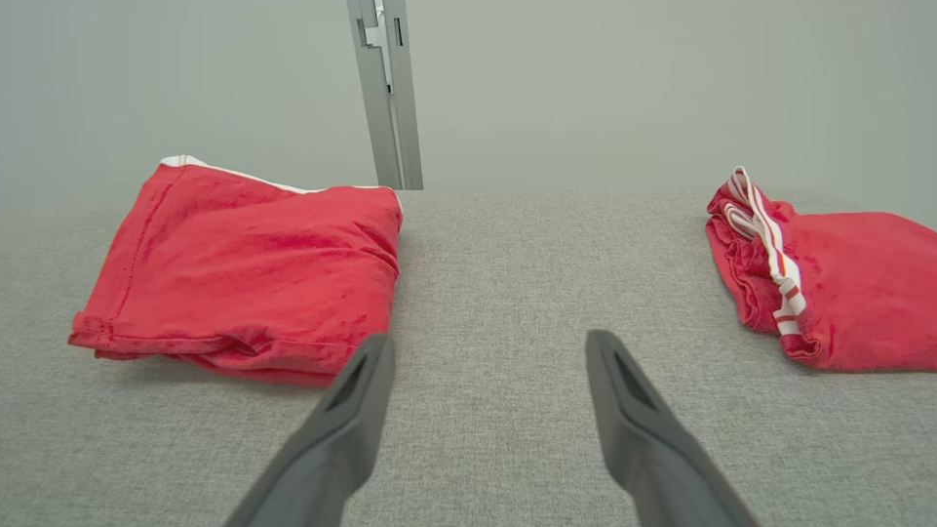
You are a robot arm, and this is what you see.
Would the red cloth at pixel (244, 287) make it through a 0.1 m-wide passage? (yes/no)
No
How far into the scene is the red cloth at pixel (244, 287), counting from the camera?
26.4 cm
